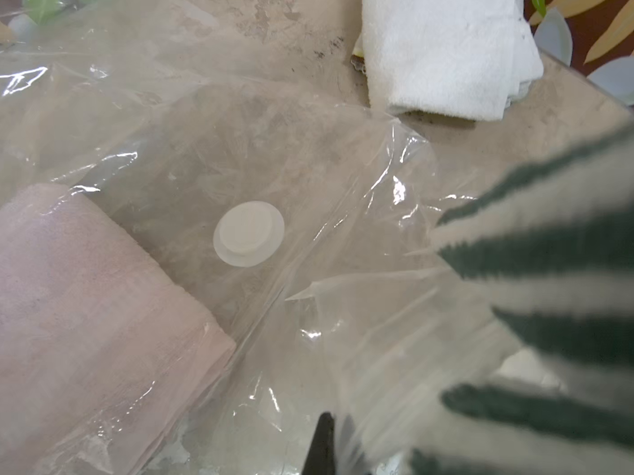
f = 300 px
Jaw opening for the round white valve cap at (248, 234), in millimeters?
64 millimeters wide.

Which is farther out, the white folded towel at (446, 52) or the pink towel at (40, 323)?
The white folded towel is the more distant one.

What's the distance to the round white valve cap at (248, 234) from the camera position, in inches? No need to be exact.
Close to 10 inches.

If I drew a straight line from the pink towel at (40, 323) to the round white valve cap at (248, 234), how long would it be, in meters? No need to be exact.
Straight line: 0.15 meters.

